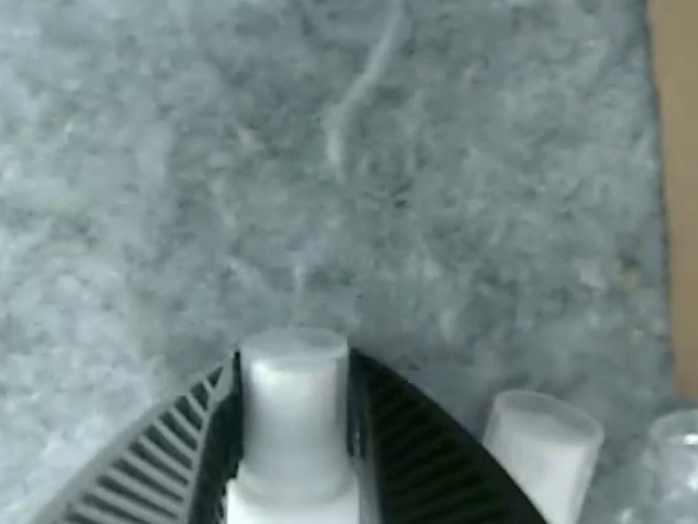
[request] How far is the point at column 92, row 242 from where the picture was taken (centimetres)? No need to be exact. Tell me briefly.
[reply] Somewhere near 12 cm.
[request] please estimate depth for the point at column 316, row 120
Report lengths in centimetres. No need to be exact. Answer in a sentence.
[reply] It's 11 cm away.
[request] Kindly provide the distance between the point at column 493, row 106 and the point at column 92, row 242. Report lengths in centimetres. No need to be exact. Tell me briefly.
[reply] Just about 7 cm.
